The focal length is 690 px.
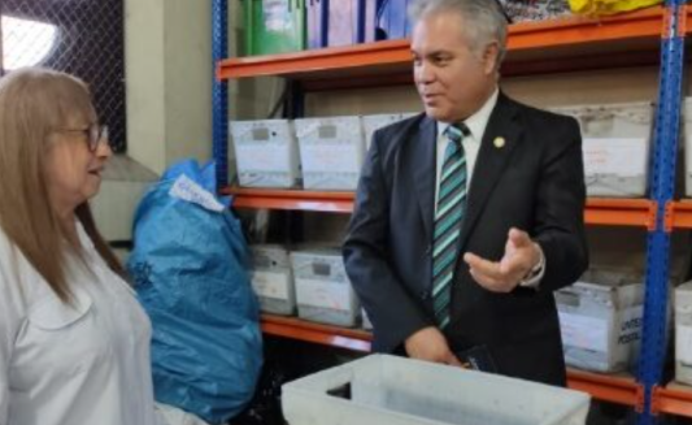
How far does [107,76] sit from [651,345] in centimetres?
237

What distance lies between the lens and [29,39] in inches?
109

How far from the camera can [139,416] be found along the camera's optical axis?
4.04ft

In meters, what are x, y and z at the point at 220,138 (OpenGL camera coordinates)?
(-0.56, 0.33, -3.08)

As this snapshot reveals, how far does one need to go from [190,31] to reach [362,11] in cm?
82

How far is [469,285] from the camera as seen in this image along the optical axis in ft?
4.47

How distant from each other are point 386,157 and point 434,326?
411 millimetres

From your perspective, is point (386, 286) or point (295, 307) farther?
point (295, 307)

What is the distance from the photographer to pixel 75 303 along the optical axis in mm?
1096

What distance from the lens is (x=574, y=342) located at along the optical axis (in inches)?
86.3

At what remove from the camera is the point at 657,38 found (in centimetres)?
228

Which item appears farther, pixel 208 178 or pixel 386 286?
pixel 208 178

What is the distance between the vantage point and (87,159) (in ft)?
3.75

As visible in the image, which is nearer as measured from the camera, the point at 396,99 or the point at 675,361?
the point at 675,361

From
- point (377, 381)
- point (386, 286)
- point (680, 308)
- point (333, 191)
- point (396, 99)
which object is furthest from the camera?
point (396, 99)

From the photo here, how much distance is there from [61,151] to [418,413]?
699mm

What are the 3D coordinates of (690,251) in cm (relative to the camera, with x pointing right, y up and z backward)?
(124, -14, -251)

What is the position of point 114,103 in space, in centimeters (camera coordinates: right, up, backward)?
(-101, 48, -301)

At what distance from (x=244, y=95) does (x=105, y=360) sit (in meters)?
2.38

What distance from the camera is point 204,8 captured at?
10.1 ft

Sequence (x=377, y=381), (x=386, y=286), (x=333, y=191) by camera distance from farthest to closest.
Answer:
(x=333, y=191)
(x=386, y=286)
(x=377, y=381)

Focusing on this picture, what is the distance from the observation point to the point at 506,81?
9.46ft

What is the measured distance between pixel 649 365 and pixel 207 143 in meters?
2.06
